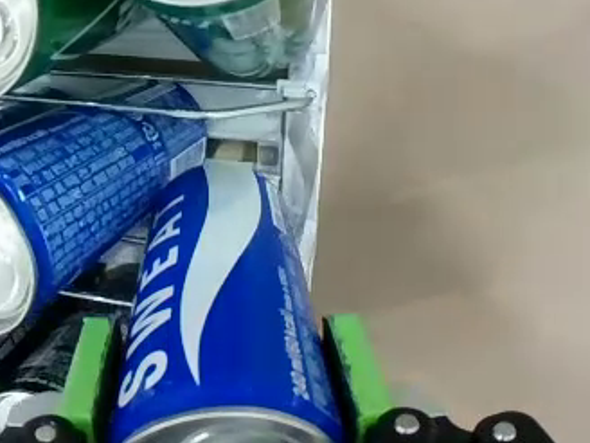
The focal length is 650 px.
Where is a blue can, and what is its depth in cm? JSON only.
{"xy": [218, 337], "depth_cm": 12.3}
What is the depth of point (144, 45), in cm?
28.1
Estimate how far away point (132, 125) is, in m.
0.220
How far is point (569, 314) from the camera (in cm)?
28.2
